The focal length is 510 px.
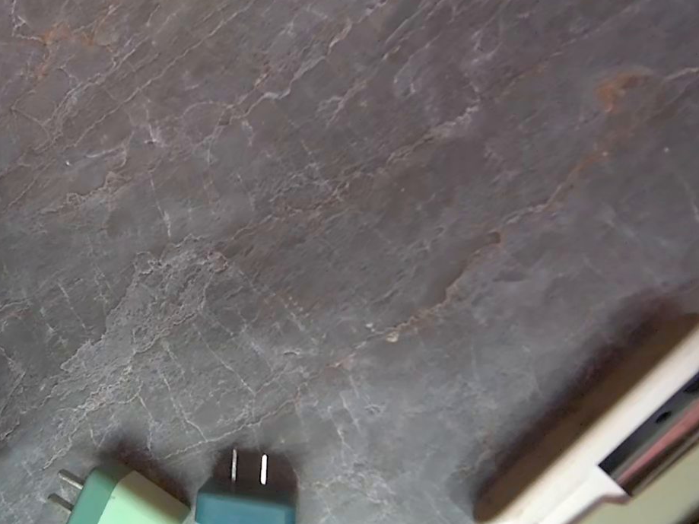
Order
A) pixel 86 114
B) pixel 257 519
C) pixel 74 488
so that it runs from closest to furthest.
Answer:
1. pixel 257 519
2. pixel 74 488
3. pixel 86 114

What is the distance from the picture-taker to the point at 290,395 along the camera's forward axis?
0.228 meters

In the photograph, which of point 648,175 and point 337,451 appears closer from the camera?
point 337,451

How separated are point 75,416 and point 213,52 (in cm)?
17.9

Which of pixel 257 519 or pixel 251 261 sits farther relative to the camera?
pixel 251 261

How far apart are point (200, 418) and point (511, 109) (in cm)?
18.1

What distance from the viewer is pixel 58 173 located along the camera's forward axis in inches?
9.44

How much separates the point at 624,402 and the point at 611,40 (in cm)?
13.6

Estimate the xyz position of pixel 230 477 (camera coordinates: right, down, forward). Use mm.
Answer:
(-53, 91, 218)

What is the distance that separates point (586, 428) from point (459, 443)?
0.145 feet

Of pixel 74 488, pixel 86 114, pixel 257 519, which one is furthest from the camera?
pixel 86 114

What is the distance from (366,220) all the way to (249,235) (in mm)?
52

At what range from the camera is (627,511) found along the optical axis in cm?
19.9

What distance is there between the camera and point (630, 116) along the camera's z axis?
25.2cm

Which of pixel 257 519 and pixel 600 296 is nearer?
pixel 257 519

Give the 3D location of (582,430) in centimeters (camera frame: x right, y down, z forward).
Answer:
(7.8, 5.7, 20.9)

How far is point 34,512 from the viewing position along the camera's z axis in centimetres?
21.1

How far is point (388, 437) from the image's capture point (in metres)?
0.227

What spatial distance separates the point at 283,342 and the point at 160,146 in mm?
108

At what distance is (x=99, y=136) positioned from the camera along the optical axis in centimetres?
24.4

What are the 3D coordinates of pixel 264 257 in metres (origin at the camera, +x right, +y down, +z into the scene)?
(-0.040, -0.002, 0.237)

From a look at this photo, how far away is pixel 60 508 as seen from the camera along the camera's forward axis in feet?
0.698

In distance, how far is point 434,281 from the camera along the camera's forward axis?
0.239 meters
